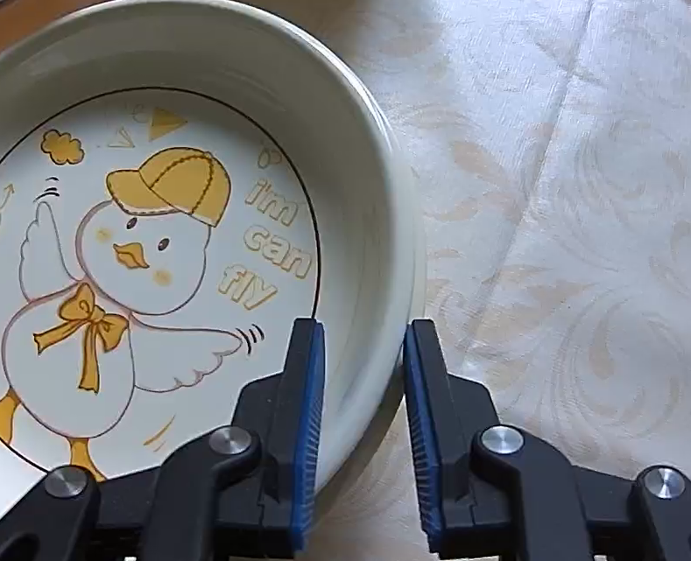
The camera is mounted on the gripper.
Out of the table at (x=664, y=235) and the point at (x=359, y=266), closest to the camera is the point at (x=359, y=266).
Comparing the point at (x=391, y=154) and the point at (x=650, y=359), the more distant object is the point at (x=650, y=359).
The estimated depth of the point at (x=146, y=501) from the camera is 7.2 cm.
